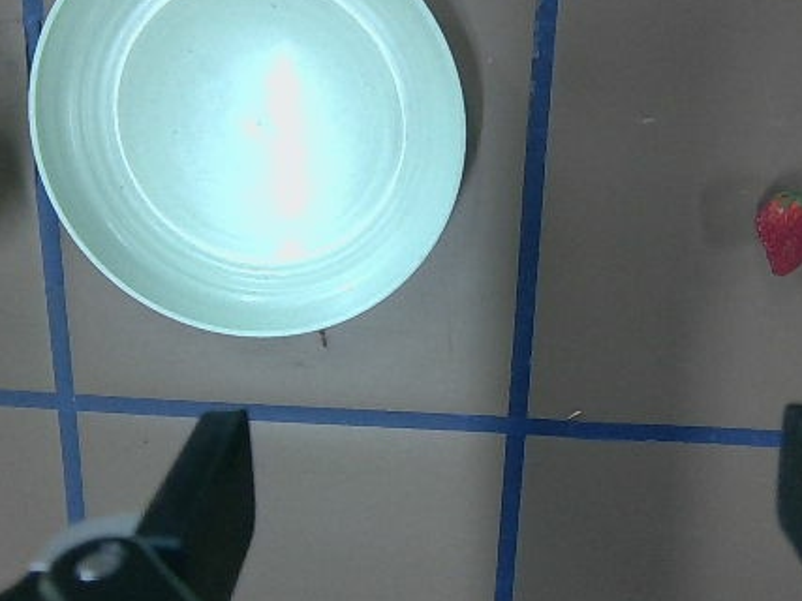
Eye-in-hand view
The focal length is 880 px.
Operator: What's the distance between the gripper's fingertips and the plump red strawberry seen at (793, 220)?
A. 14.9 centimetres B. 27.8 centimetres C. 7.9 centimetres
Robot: B
